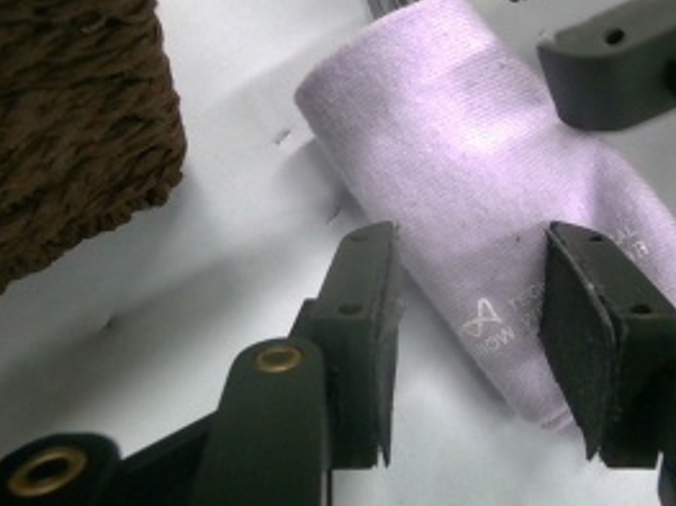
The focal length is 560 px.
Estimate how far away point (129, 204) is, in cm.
10.6
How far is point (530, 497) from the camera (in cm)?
11.4
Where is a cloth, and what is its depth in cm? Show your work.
Position in the image: (461, 163)
Edge pixels: (412, 276), (597, 138)
Size in pixels = √((597 - 412)² + (276 - 138)²) = 231 px
Physical size ≈ 4.2 cm
Depth = focal length · physical size / size in pixels = 560 · 4.2 / 231 = 10.2 cm
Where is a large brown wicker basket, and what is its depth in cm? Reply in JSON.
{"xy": [32, 134], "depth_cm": 7.9}
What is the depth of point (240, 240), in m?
0.118
